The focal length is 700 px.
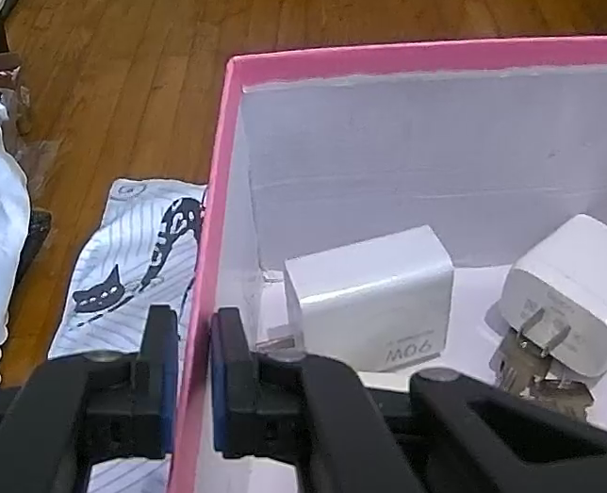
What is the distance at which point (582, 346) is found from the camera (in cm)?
24.5

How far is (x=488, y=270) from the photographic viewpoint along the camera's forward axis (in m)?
0.30

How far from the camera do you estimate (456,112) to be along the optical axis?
248 millimetres

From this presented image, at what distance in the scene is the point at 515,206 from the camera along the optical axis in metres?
0.28

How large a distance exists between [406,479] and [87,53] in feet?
5.67

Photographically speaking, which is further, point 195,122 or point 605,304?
point 195,122

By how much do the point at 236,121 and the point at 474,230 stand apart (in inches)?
4.55

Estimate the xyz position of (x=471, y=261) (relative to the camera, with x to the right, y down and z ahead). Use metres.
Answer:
(0.073, 0.007, 0.298)

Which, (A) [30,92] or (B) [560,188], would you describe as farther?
(A) [30,92]

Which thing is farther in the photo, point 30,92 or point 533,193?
point 30,92

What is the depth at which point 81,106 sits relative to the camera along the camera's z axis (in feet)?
4.87

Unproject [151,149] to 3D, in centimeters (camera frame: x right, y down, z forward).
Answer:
(-30.3, -19.4, 137.5)

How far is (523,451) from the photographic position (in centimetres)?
8.2

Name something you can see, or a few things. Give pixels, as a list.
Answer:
- pink box (464, 50)

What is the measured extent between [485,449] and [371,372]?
0.18 meters

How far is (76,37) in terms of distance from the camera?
5.565 feet

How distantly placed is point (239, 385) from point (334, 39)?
1599mm

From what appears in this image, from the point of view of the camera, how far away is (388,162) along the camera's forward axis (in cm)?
26.2
